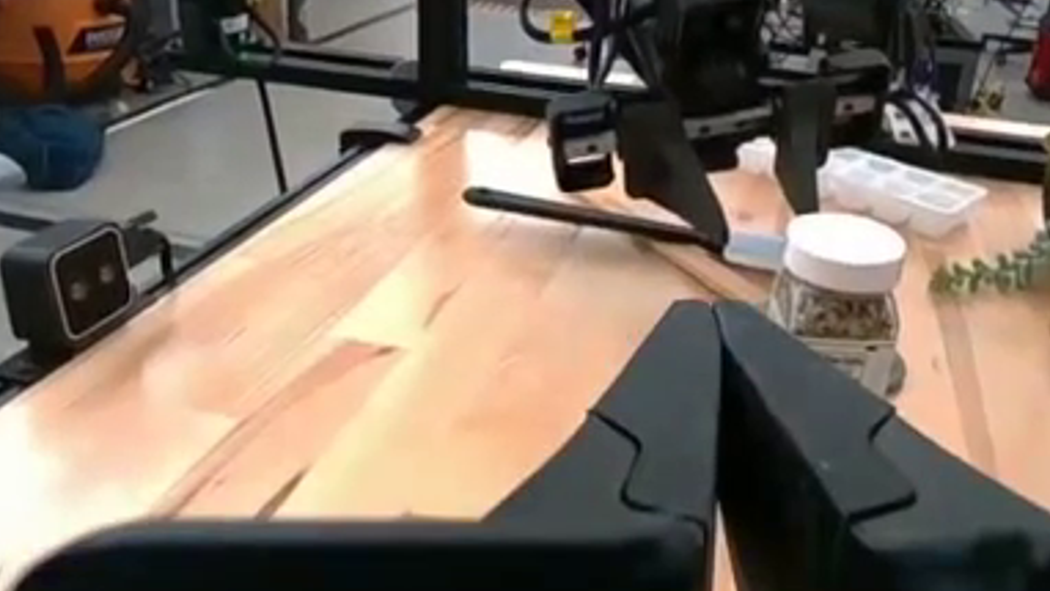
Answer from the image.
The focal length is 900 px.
If this photo were cut into a left photo and a right photo, which one, right or left, would the bottle @ (x=831, y=303) mostly be missing from?
1) left
2) right
1
To set a cup down right next to the bottle @ (x=831, y=303), which side of the image should it go on, left or right?
1) left
2) right
2
